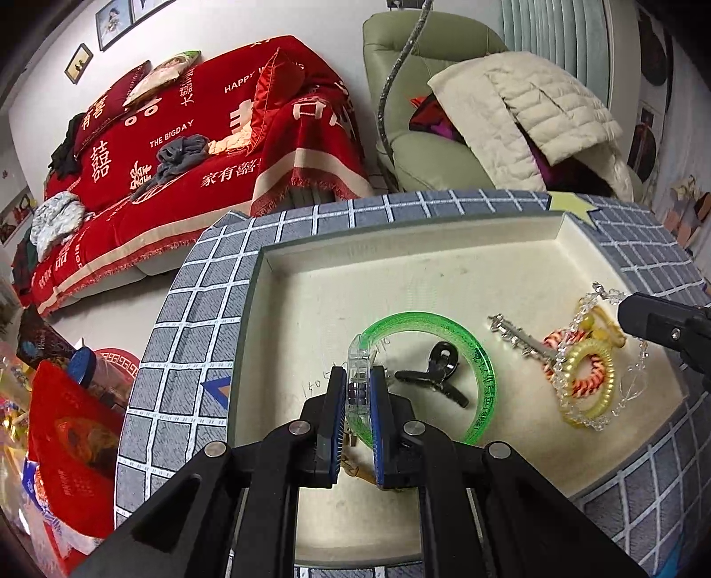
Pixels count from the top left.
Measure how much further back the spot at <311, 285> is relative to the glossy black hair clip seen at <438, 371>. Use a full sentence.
Subtracting the depth of the glossy black hair clip seen at <438, 371> from that of the spot at <311, 285> gives 7.9 cm.

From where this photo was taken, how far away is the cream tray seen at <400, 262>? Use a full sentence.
The cream tray seen at <400, 262> sits 22.3 cm from the camera.

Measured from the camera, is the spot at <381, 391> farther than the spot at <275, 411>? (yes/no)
No

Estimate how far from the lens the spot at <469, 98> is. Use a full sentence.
The estimated depth of the spot at <469, 98> from the camera is 47.7 cm.

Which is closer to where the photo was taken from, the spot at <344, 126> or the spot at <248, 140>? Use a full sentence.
Looking at the spot at <344, 126> and the spot at <248, 140>, what sits nearer the lens is the spot at <344, 126>.

